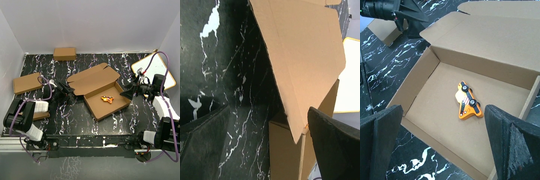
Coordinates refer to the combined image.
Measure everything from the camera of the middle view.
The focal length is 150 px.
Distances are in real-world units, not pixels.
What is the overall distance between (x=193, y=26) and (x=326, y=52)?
286mm

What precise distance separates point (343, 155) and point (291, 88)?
0.118 meters

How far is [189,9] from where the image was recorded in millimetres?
107

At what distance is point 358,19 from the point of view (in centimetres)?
76.3

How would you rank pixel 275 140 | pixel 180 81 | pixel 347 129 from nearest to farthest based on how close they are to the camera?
pixel 347 129 → pixel 180 81 → pixel 275 140

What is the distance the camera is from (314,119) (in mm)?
124

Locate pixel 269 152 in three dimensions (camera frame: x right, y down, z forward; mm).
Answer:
(-1, 115, 272)

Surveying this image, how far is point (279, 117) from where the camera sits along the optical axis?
0.251 m

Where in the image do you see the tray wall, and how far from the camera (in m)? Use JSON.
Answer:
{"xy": [285, 151], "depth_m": 0.244}

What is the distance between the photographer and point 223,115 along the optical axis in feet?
0.426

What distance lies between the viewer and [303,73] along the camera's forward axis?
8.87 inches

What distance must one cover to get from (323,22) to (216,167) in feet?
1.124

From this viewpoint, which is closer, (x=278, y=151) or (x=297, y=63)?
(x=297, y=63)

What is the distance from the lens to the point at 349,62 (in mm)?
573

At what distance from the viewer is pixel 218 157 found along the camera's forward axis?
0.117m

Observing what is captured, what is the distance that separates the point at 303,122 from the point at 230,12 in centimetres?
16.2

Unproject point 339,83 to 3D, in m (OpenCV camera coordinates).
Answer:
(0.276, -0.025, 0.584)

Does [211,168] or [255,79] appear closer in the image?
[211,168]
